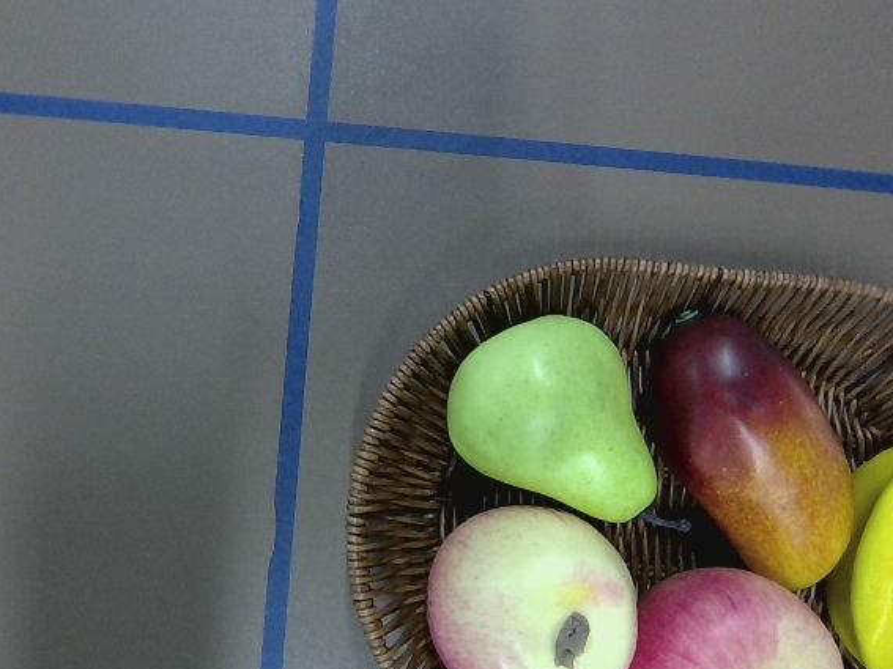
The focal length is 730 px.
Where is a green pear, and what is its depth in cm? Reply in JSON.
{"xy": [540, 410], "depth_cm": 27.7}
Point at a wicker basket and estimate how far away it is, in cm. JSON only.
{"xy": [415, 491], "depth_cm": 32.1}
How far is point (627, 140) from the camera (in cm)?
35.8
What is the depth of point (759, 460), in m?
0.283
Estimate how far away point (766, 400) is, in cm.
28.6
